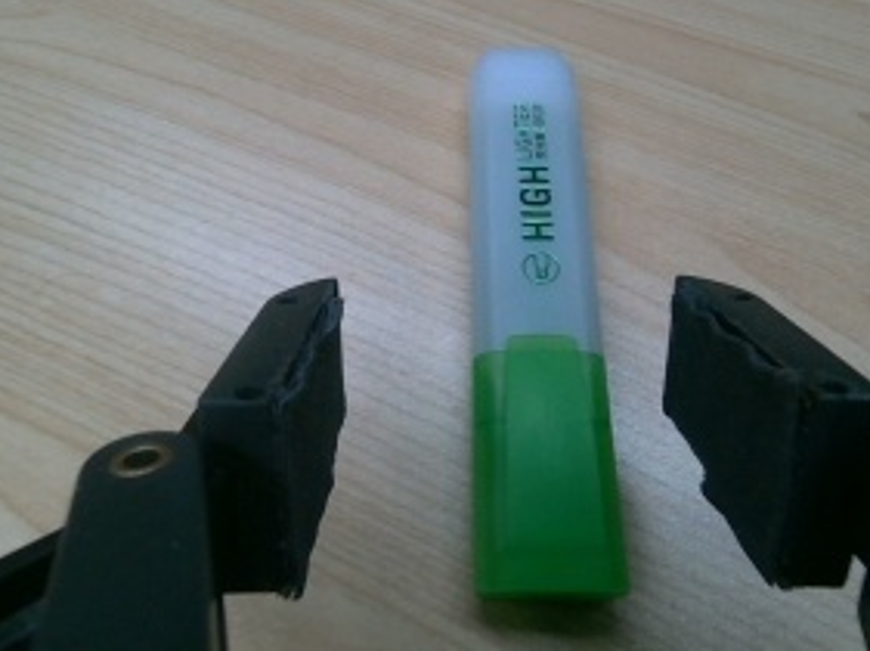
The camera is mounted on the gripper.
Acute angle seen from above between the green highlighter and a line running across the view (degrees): 89 deg
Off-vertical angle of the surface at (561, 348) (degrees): 86 deg
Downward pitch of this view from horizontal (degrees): 63 deg
